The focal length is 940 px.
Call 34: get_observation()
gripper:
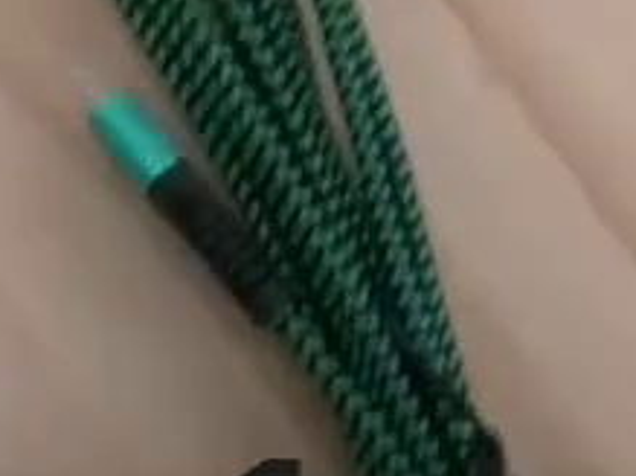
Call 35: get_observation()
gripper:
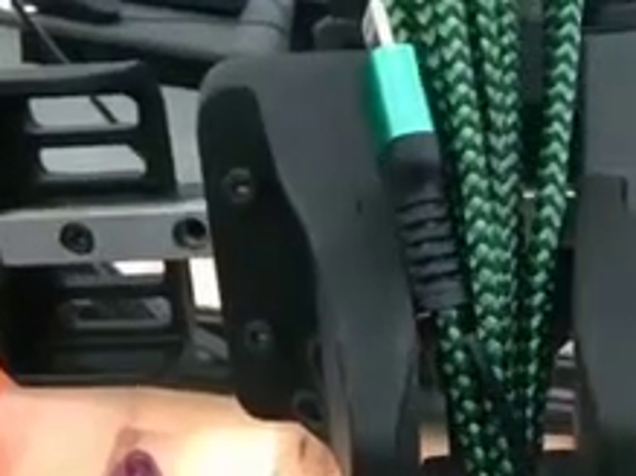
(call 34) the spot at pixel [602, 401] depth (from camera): 11.8 centimetres
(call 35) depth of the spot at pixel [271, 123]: 13.5 centimetres
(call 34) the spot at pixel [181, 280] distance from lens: 11.2 centimetres
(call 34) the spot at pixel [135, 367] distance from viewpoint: 10.8 centimetres
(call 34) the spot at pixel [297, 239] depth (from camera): 11.0 centimetres
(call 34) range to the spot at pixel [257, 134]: 11.2 centimetres
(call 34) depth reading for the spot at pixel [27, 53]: 11.7 centimetres
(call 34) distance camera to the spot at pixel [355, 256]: 11.1 centimetres
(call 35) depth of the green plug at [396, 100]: 10.6 centimetres
